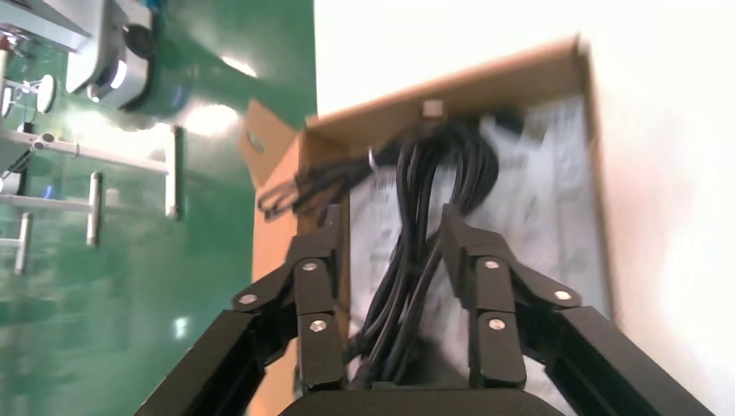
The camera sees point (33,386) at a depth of 2.21 metres.
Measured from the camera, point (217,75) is 1.78 metres away.
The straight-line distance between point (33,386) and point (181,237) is 1.54 metres.
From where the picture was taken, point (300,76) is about 1.49 metres away.
